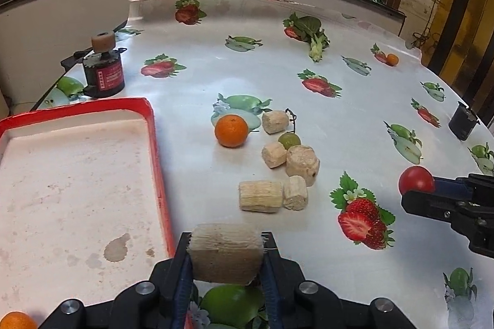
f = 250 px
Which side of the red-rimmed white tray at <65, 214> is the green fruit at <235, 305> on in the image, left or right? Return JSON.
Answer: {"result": "right"}
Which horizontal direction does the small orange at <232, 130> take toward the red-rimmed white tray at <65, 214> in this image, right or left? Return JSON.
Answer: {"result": "left"}
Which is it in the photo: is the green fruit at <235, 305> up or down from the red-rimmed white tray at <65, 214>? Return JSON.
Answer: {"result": "down"}
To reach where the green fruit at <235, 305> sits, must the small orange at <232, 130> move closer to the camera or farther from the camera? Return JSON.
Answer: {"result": "closer"}
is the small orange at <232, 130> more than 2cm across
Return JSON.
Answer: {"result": true}
